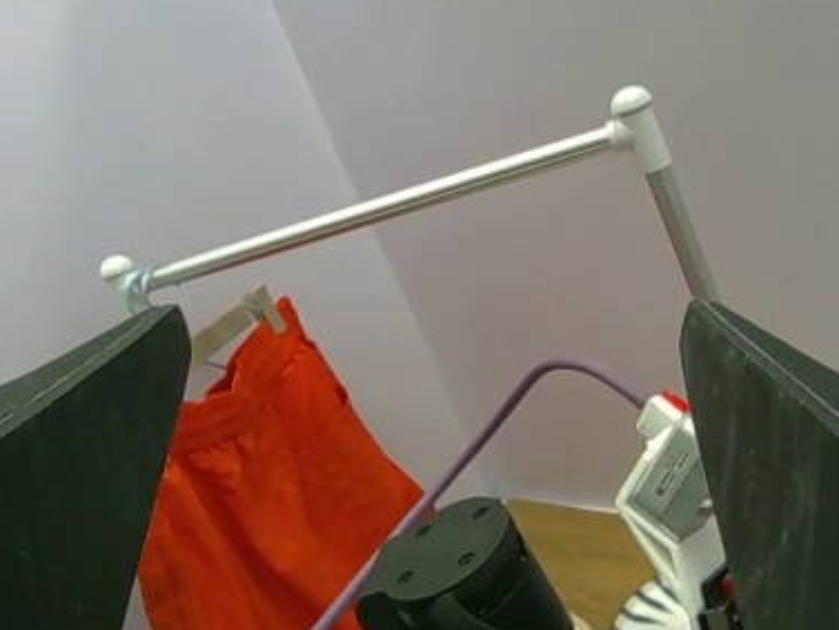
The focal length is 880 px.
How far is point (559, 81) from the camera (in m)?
0.942
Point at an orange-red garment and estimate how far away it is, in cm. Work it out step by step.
Position in the image: (283, 495)
Opposite edges: (151, 622), (349, 405)
Apparent size = sqrt((349 - 151)^2 + (622 - 405)^2) = 294 px
Actual size ≈ 30.3 cm
Distance = focal length * actual size / apparent size = 880 * 30.3 / 294 = 90.7 cm
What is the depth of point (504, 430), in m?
1.244
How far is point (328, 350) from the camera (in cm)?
115.2
